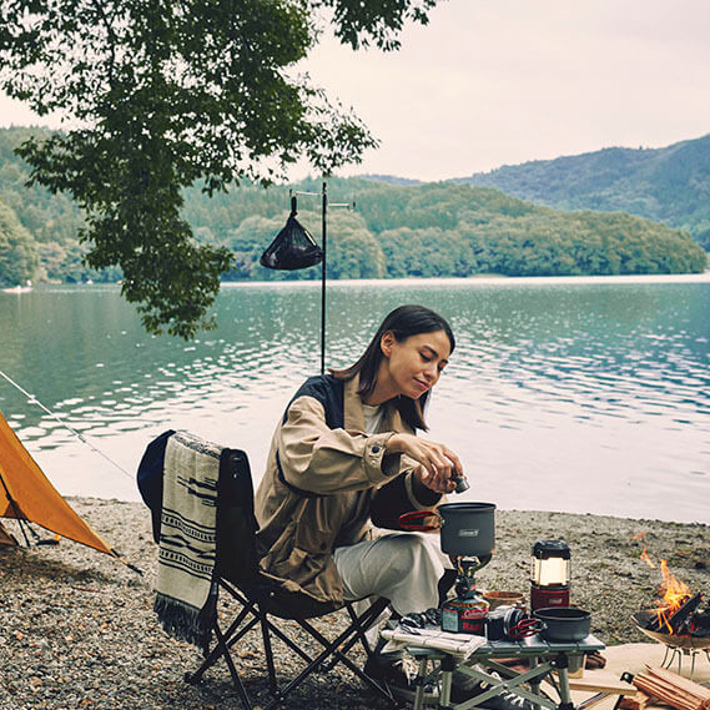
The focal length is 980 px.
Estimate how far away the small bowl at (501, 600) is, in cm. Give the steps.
Edges: (487, 601), (522, 593)
True size ≈ 15.2 cm
Apparent size = √((522 − 487)² + (601 − 593)²) = 36 px
Distance from the camera = focal length × true size ÷ apparent size = 980 × 15.2 ÷ 36 = 413.8 cm
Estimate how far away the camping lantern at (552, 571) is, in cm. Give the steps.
Edges: (550, 539), (550, 607)
True size ≈ 23.2 cm
Apparent size = 607 − 539 = 68 px
Distance from the camera = focal length × true size ÷ apparent size = 980 × 23.2 ÷ 68 = 334.4 cm
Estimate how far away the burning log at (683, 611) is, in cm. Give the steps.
Edges: (701, 596), (668, 630)
True size ≈ 18.4 cm
Apparent size = √((701 − 668)² + (630 − 596)²) = 47 px
Distance from the camera = focal length × true size ÷ apparent size = 980 × 18.4 ÷ 47 = 383.7 cm
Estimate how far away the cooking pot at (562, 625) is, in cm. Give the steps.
Edges: (533, 616), (590, 614)
True size ≈ 17.3 cm
Apparent size = √((590 − 533)² + (616 − 614)²) = 57 px
Distance from the camera = focal length × true size ÷ apparent size = 980 × 17.3 ÷ 57 = 297.4 cm
